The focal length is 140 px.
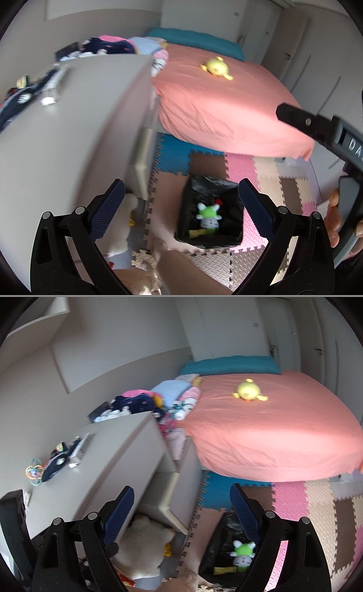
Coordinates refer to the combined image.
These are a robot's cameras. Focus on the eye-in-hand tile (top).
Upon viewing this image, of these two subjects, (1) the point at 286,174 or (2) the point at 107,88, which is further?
(1) the point at 286,174

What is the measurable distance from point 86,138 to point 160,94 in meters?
0.668

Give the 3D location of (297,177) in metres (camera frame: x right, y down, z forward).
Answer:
(1.221, 0.336, 1.080)

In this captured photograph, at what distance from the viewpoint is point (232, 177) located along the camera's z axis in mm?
971

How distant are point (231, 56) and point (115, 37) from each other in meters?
1.551

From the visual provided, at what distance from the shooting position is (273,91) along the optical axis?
42.43 inches

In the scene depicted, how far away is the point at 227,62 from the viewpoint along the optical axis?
1301 mm

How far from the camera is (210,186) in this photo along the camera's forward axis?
0.710 meters

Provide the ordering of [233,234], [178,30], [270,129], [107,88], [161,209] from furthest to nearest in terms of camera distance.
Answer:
[178,30]
[270,129]
[161,209]
[233,234]
[107,88]

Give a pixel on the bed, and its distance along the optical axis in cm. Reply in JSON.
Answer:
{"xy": [227, 102], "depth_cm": 78.4}

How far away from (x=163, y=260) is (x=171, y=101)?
749 mm

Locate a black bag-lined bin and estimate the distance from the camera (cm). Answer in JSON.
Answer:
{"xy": [211, 218], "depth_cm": 70.4}

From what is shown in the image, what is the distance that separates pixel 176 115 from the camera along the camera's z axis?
2.737 feet

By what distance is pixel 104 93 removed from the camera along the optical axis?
201 millimetres

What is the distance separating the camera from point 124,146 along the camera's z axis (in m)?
0.265

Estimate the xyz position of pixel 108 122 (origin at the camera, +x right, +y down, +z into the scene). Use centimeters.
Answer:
(-10.1, -3.2, 17.3)

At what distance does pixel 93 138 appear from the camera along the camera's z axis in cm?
14.7

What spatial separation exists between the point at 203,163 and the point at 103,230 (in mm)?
973

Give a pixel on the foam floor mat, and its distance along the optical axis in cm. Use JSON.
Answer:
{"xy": [249, 168], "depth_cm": 104.9}

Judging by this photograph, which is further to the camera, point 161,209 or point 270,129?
point 270,129
